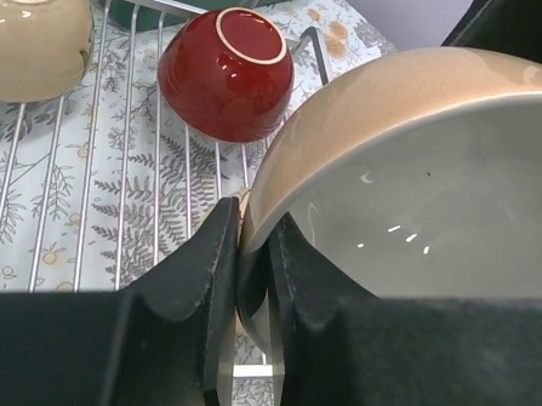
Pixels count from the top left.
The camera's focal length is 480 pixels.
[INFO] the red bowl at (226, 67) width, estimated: 0.10 m
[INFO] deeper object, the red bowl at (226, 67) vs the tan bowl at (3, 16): the red bowl
